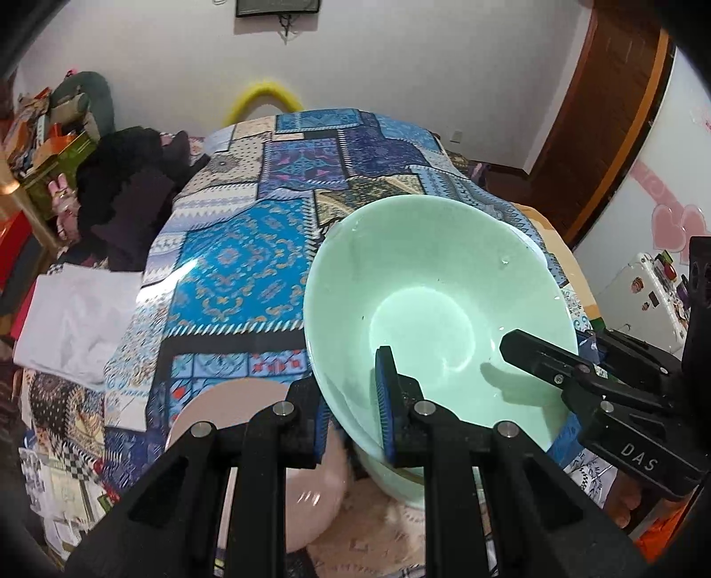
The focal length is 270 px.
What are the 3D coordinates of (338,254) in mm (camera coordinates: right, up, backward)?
(-8, 14, -117)

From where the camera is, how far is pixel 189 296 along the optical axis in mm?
311

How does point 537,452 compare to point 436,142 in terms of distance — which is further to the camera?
point 436,142

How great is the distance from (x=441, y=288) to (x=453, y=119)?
5.959 ft

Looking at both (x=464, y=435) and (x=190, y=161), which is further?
(x=190, y=161)

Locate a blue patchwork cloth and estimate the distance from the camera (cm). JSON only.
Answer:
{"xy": [240, 266], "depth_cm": 35.4}

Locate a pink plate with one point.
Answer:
[307,498]

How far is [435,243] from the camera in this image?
0.146 metres

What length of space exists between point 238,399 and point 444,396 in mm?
166

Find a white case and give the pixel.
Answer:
[645, 288]

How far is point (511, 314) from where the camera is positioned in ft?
0.459

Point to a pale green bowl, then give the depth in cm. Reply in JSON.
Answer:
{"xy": [436, 306], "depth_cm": 15.3}

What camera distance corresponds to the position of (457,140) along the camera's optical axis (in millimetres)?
1620

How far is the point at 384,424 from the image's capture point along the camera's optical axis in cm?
7.8

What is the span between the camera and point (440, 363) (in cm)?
14.0

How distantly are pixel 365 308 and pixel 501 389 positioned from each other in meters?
0.089

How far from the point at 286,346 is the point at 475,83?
184.9 centimetres

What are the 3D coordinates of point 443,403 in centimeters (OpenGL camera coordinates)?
(4.5, -6.0, -12.7)

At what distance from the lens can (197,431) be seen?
0.211ft

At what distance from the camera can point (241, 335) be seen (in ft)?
0.956
